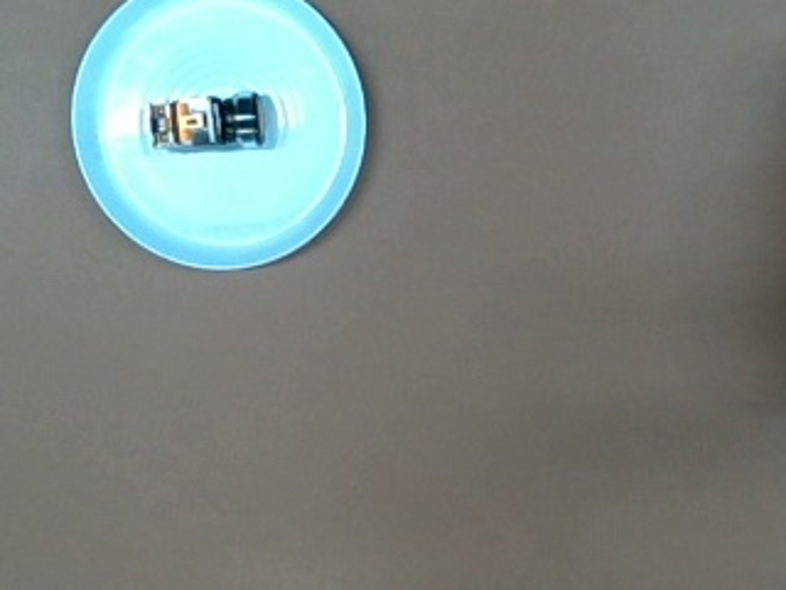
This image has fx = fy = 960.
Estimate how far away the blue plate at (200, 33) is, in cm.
60.2
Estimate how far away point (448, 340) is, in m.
0.641
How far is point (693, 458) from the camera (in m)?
0.657
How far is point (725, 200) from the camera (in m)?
0.633
